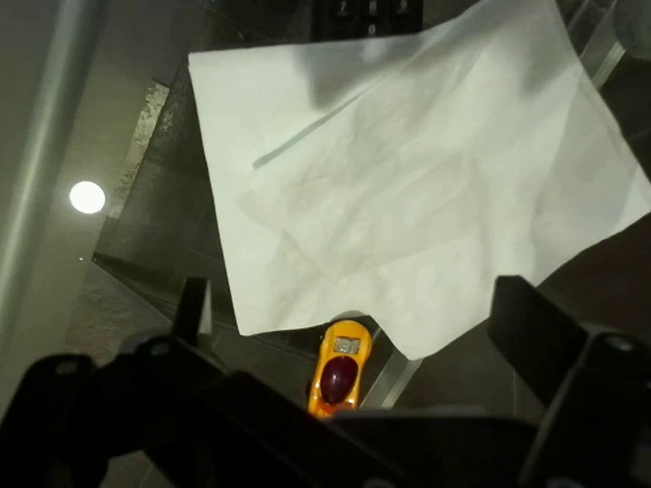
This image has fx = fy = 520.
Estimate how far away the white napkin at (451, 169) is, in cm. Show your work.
Actual span ≈ 21.8 cm
Edges: (218, 227), (619, 129)
Span in the image = sqrt((619 - 218)^2 + (227 - 129)^2) = 413 px
Depth = focal length * actual span / span in the image = 520 * 21.8 / 413 = 27.4 cm
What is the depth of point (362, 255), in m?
0.296
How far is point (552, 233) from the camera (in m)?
0.297
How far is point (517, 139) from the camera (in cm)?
27.1
